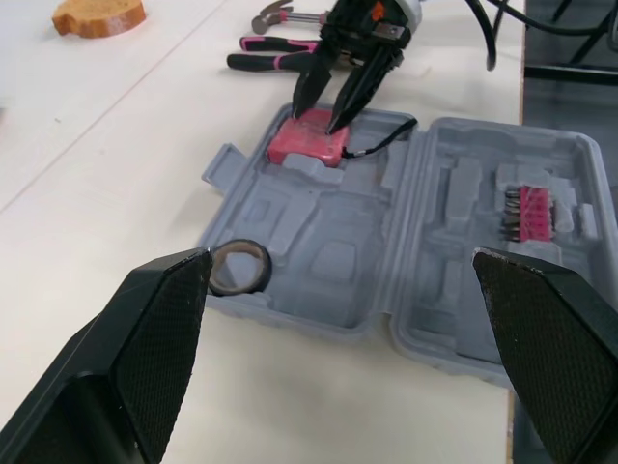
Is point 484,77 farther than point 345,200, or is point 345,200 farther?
point 484,77

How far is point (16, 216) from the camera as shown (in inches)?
11.96

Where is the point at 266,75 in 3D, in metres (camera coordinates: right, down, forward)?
(-0.049, -0.164, 0.403)

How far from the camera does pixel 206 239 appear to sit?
0.25 m

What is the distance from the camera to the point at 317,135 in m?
0.30

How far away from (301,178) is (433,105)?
0.15m

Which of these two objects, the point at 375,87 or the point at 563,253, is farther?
the point at 375,87

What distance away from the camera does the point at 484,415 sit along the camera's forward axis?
0.614 ft

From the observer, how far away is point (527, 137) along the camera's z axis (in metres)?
0.29

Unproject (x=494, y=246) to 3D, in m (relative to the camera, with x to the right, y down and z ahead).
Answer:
(0.117, 0.011, 0.243)

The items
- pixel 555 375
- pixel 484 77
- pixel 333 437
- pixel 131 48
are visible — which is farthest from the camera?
pixel 131 48

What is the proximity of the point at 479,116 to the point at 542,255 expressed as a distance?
15.9 cm

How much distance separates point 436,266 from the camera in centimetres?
23.5

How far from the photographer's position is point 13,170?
34.2 cm

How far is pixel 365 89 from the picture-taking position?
11.50 inches

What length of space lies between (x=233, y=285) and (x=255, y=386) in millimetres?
62

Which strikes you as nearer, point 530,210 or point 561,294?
point 561,294

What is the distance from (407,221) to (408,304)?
0.06 metres

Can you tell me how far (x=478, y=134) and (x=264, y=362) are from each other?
232 millimetres

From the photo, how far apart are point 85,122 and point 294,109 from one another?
226 millimetres

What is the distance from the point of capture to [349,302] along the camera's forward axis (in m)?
0.23

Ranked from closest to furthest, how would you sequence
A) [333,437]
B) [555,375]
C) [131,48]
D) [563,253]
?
[555,375]
[333,437]
[563,253]
[131,48]

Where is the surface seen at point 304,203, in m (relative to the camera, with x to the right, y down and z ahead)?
(-0.006, -0.019, 0.274)
